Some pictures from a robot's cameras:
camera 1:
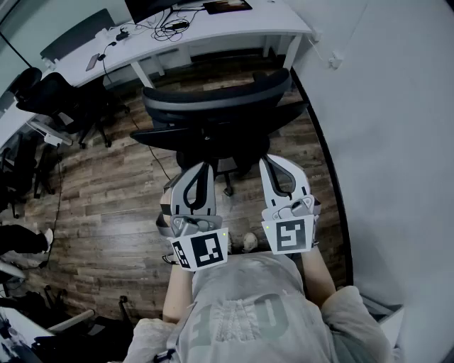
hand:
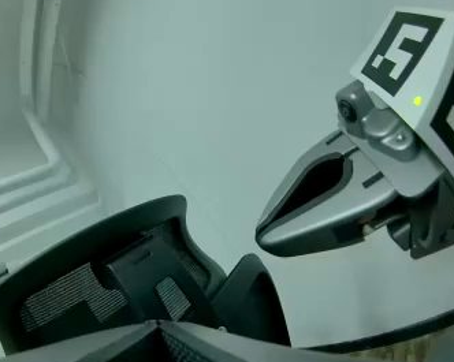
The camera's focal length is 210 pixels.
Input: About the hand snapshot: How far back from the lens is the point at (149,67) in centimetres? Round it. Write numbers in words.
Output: one hundred twelve centimetres
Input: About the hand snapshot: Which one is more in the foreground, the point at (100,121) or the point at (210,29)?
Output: the point at (210,29)
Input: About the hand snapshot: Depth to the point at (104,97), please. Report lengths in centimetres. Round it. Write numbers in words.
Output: one hundred thirty-two centimetres
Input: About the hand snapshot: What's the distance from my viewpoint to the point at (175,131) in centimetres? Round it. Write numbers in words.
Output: one hundred seventeen centimetres
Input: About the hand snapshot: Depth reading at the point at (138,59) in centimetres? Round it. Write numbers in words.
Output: one hundred twelve centimetres
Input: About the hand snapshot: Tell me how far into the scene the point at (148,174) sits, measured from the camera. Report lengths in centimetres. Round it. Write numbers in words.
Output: one hundred thirty-four centimetres
